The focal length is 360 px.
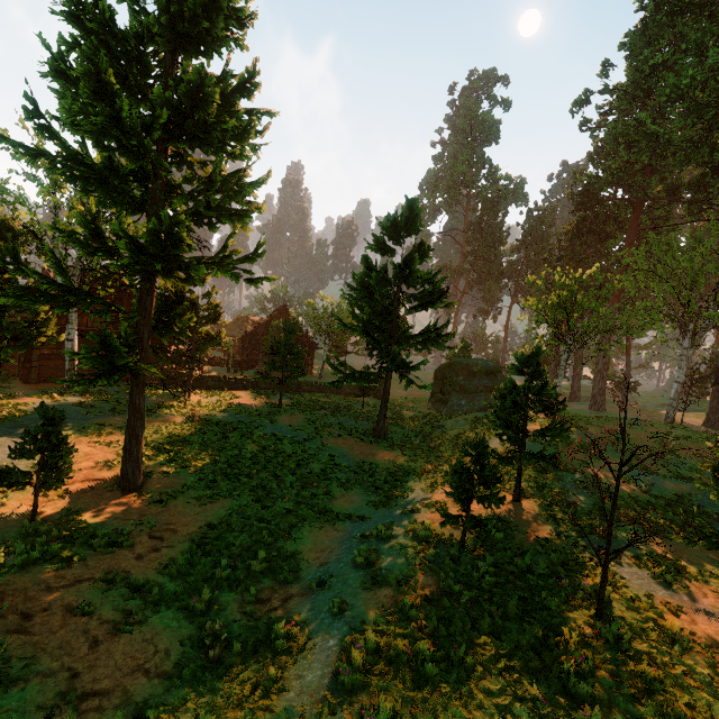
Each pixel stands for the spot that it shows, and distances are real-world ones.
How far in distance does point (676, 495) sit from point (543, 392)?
890 centimetres

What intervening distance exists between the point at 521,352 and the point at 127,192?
1472 centimetres

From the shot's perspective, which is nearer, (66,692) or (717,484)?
(66,692)

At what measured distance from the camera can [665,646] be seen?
747cm

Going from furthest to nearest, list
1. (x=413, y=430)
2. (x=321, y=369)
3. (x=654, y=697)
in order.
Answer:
(x=321, y=369) > (x=413, y=430) > (x=654, y=697)

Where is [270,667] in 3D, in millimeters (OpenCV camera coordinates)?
(-1688, 5827, 6793)

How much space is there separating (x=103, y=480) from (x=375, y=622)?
465 inches

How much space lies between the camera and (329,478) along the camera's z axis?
1698 centimetres

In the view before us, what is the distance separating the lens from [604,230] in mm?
37875

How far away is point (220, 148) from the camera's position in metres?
12.6

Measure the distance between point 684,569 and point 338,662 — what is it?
10.8m

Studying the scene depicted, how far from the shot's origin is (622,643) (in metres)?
7.43

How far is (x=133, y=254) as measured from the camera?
9617 millimetres

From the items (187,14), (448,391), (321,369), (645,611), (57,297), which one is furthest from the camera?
(321,369)

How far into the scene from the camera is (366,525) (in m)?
13.0

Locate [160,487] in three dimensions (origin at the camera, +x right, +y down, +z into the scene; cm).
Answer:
(-788, 504, 1421)

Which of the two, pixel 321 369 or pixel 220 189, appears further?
pixel 321 369

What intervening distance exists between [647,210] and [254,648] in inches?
2008

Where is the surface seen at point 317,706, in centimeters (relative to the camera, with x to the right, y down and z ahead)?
(-73, 600, 622)

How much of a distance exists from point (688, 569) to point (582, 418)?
18620mm

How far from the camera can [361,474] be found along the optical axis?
1773 cm

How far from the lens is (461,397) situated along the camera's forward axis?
99.0ft

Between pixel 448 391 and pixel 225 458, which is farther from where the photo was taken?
pixel 448 391
